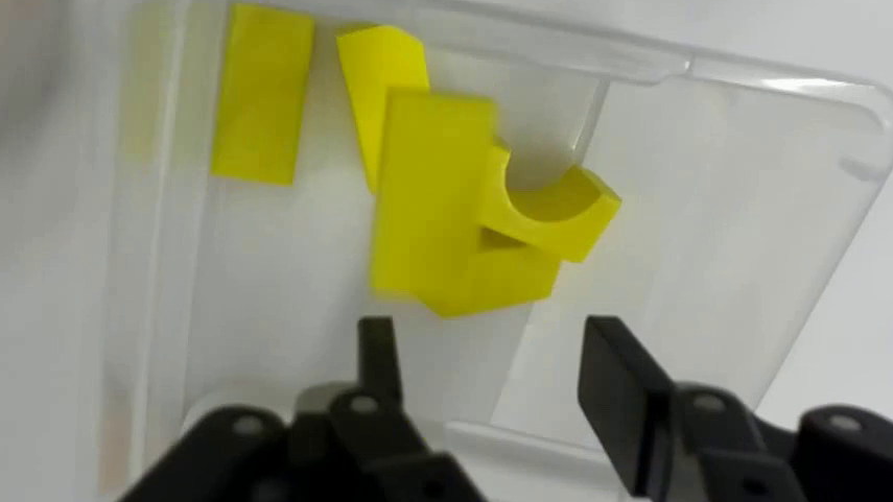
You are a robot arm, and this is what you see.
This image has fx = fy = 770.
Input: Grasp planning: width of the yellow block seen at [271, 34] (centimetres)? Roughly is fine. Write numbers in words.
Output: Three centimetres.
Input: the depth at the yellow block seen at [271, 34] (centimetres)? Roughly is fine. Write numbers in words.
Output: Twenty-five centimetres.
Input: Give me the longest visible dimension of the yellow block seen at [271, 34]. [centimetres] Roughly is fine. Write numbers in words.
Output: Six centimetres.
